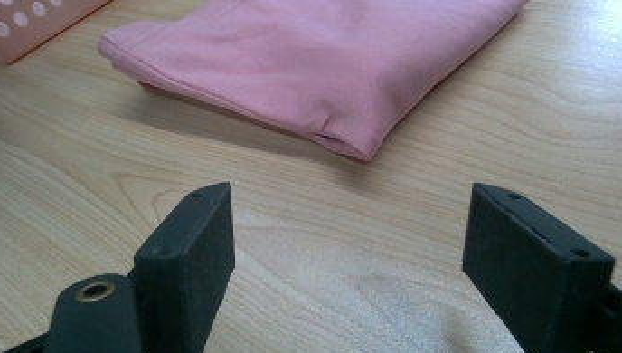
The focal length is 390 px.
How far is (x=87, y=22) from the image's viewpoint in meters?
0.318

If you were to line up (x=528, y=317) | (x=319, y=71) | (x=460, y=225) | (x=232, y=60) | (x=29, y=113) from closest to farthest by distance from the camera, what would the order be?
(x=528, y=317), (x=460, y=225), (x=319, y=71), (x=232, y=60), (x=29, y=113)

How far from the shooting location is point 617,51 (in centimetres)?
19.1

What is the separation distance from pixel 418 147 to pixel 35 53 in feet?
0.963

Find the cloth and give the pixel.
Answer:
[322,33]

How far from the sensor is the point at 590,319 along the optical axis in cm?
6.8

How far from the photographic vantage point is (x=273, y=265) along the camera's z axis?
14.3 cm

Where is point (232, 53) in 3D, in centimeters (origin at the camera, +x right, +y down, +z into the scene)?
(-3.9, -6.1, 19.7)

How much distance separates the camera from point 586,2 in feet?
0.732

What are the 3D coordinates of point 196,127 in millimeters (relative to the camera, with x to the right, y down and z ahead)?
(-59, -25, 205)

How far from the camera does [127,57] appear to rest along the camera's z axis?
19.4cm

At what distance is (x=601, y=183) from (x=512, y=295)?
0.093 metres

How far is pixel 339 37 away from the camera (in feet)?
0.593

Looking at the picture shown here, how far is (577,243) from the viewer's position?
0.228 ft

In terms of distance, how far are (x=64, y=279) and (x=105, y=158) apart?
2.69 inches

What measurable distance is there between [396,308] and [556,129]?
0.106m

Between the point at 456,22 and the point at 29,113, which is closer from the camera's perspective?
the point at 456,22

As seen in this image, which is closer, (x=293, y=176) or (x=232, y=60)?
(x=293, y=176)
